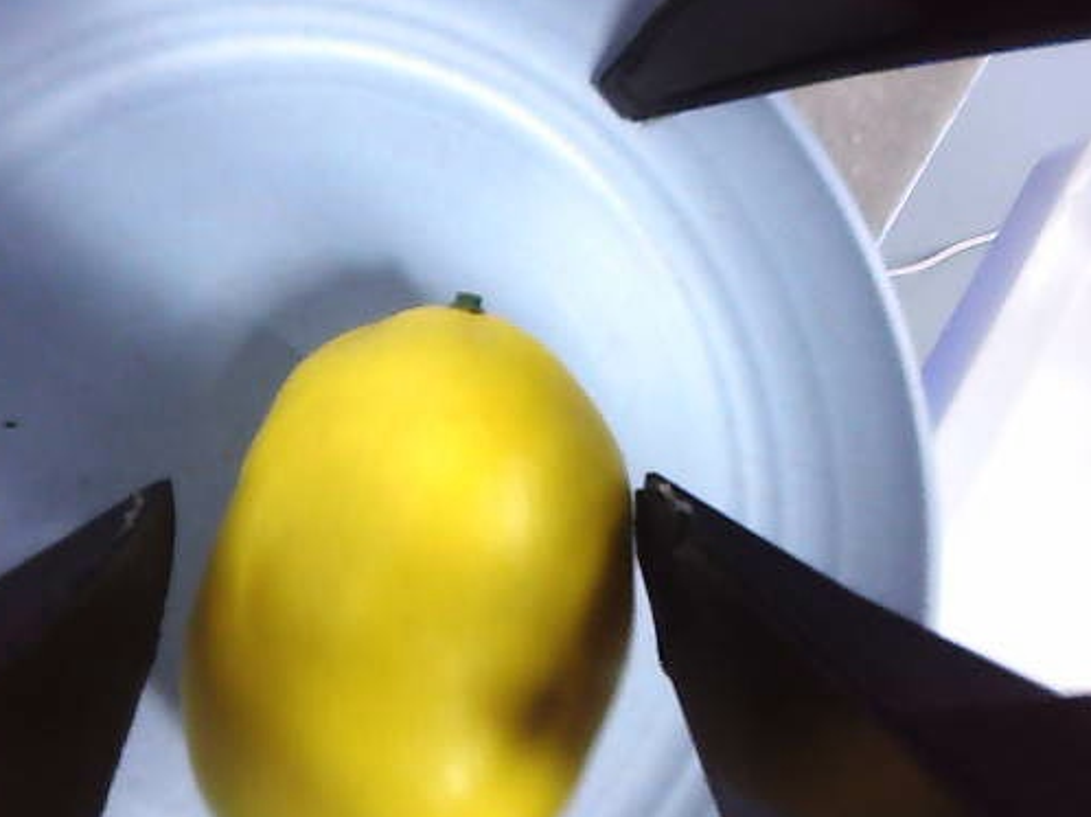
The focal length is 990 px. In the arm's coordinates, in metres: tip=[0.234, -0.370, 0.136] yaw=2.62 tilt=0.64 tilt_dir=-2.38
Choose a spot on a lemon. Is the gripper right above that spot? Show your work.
Lemon: at (415, 574)
Going straight down, the gripper lands at: (408, 511)
Error right in the image ~ -0.003 m
Error up in the image ~ -0.009 m
Image right, in the arm's axes = (cos(yaw), sin(yaw)) = (cos(2.62), sin(2.62)) = (-0.867, 0.498)
Image up, in the arm's axes = (-sin(yaw), cos(yaw)) = (-0.498, -0.867)
Move = error right * image right + error up * image up = -0.003 * (-0.867, 0.498) + (-0.009) * (-0.498, -0.867) = (0.007, 0.006) m
New position = tip + move = (0.234, -0.370) + (0.007, 0.006) = (0.241, -0.364) m
Distance to move = sqrt(0.007**2 + 0.006**2) = 0.009 m
Lined up (within 0.02 m)? 0.009 < 0.02, so yes
